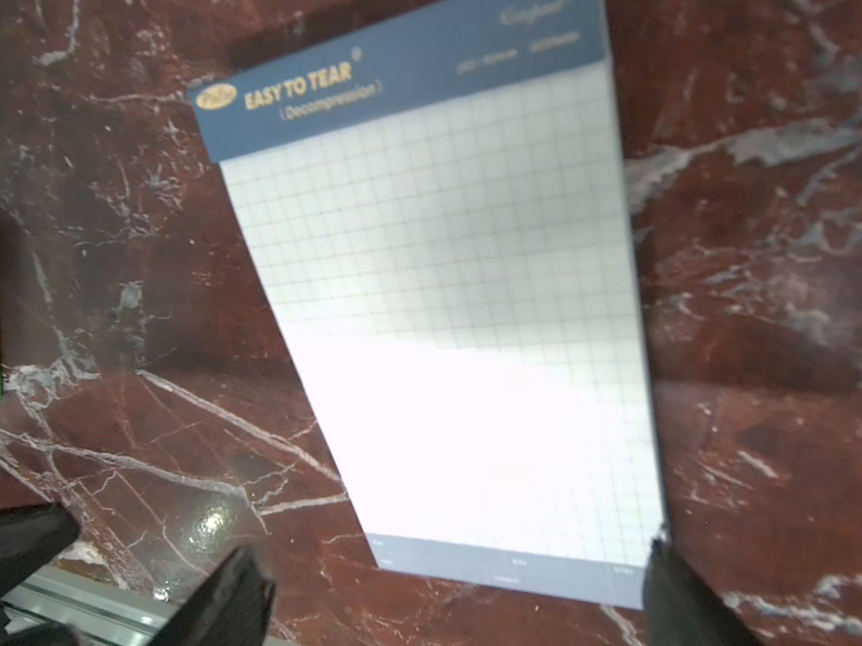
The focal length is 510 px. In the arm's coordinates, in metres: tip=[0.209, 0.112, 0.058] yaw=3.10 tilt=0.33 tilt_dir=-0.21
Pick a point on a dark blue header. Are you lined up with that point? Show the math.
Dark blue header: pixel (524, 27)
Where the gripper would land: (501, 433)
Error right in the picture ≈ 0.000 m
Error up in the picture ≈ 0.086 m
Picture right, in the arm's axes = (cos(yaw), sin(yaw)) = (cos(3.10), sin(3.10)) = (-0.999, 0.042)
Picture up, in the arm's axes = (-sin(yaw), cos(yaw)) = (-0.042, -0.999)
Move = error right * picture right + error up * picture up = 0.000 * (-0.999, 0.042) + 0.086 * (-0.042, -0.999) = (-0.004, -0.086) m
New position = tip + move = (0.209, 0.112) + (-0.004, -0.086) = (0.205, 0.026) m
Distance to move = sqrt((-0.004)^2 + (-0.086)^2) = 0.086 m
Lined up (within 0.02 m)? 0.086 >= 0.02, so no
